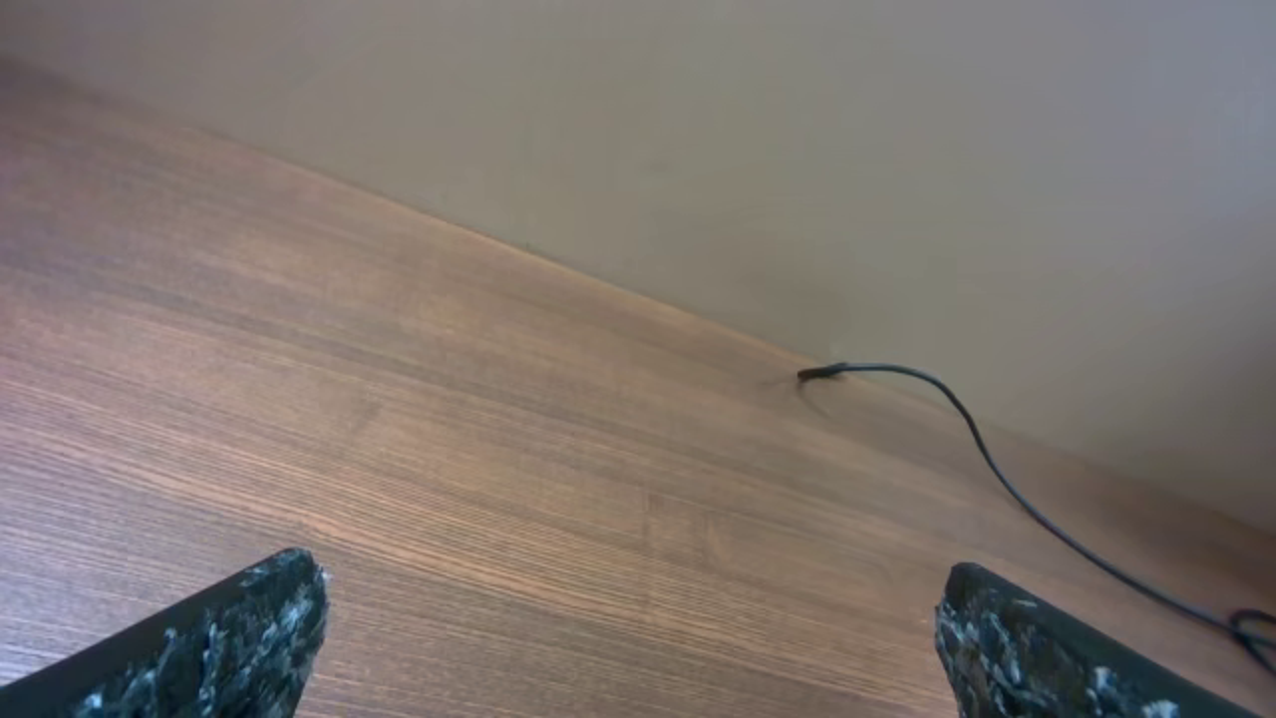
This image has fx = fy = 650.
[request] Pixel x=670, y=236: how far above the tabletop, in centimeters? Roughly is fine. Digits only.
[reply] 6
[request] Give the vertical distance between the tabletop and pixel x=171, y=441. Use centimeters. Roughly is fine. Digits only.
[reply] 0
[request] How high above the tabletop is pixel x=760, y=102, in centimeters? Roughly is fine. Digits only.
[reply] 20
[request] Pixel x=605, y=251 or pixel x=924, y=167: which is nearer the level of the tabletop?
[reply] pixel x=605, y=251
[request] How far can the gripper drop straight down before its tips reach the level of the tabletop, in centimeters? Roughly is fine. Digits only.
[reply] 17
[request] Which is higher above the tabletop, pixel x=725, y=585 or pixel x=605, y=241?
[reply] pixel x=605, y=241
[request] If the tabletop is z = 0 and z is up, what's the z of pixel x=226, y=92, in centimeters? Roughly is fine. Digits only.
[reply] 4
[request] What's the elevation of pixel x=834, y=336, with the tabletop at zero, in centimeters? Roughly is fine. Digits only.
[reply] 3
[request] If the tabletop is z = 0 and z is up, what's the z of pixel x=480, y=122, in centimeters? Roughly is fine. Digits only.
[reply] 9
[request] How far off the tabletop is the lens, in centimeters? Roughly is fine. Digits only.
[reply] 24
